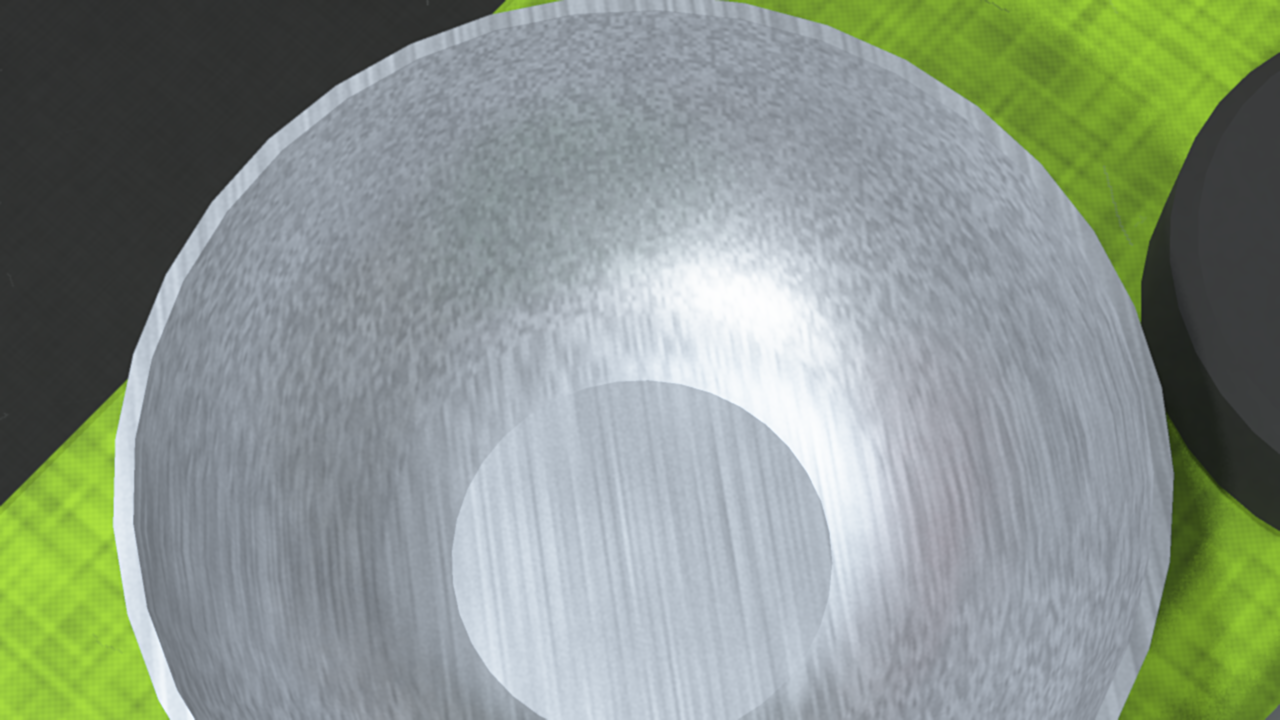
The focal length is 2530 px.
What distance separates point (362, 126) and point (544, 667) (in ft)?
0.319

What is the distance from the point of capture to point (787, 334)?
45.3cm

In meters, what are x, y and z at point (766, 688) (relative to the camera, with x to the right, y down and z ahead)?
(0.022, 0.056, 0.434)

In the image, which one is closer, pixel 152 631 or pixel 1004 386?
pixel 152 631

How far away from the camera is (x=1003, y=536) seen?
42.7 cm

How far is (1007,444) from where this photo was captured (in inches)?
16.94

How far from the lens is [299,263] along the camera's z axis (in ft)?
1.407

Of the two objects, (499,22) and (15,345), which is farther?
(15,345)

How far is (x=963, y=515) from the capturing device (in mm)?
435

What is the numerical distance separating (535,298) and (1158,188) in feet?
0.391

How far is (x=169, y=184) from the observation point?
4.290ft

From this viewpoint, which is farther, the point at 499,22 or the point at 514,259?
the point at 514,259

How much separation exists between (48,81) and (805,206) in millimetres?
955

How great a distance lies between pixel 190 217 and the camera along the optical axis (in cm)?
130.1

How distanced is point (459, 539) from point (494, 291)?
0.147ft

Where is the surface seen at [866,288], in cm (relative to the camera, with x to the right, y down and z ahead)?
(4.0, -1.3, 44.6)

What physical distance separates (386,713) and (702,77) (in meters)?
0.121

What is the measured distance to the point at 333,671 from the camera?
0.422 meters

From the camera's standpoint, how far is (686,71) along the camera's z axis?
0.434 metres

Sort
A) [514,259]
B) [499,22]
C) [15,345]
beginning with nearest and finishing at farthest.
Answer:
[499,22] → [514,259] → [15,345]

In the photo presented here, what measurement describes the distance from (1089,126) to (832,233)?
0.065m

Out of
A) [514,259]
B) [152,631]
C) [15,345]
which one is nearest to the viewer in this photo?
[152,631]

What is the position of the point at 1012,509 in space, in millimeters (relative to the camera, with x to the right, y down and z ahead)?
(63, 25, 427)
